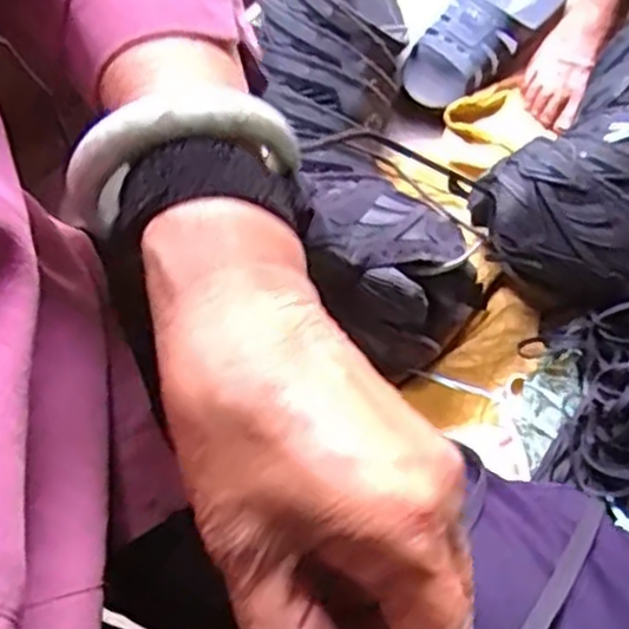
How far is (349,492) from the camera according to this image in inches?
8.67

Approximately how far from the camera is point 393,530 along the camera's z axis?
21.5 cm

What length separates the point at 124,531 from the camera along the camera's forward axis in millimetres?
339

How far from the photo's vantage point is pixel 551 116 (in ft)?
2.981

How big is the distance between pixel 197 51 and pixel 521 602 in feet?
0.697

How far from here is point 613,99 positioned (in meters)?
0.783

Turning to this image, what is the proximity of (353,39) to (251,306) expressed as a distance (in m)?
0.664

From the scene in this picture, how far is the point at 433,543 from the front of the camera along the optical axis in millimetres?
224

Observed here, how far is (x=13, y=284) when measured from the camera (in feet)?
0.917

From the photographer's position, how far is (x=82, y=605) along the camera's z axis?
29.5 cm

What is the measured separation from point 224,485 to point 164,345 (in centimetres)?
4.3

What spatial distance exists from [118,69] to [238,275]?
0.266ft

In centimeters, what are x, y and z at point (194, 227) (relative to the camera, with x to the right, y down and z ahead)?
(-3.3, -2.4, 24.9)

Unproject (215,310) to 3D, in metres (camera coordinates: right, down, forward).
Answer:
(-0.027, 0.000, 0.241)

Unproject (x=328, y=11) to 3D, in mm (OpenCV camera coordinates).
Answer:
(17, -288, 839)

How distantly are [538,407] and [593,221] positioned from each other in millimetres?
175

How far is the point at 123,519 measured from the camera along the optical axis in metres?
0.337

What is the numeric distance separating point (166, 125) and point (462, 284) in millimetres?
534
